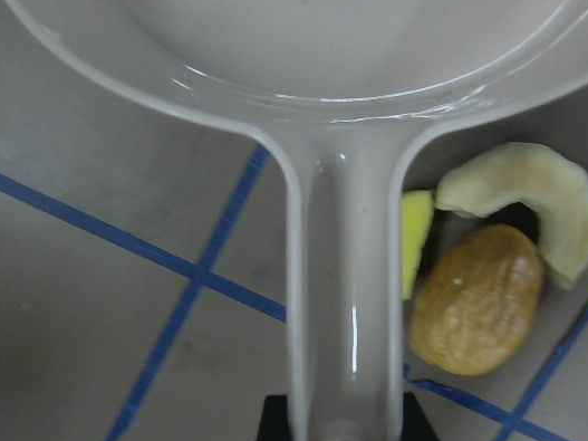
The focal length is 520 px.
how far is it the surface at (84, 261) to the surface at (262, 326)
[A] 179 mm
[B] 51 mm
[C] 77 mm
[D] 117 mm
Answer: [D]
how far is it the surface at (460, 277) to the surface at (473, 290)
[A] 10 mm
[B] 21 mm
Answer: [A]
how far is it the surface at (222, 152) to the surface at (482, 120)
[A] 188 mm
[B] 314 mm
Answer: [A]
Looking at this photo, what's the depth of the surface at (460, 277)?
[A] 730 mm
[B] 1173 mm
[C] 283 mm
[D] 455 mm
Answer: [C]
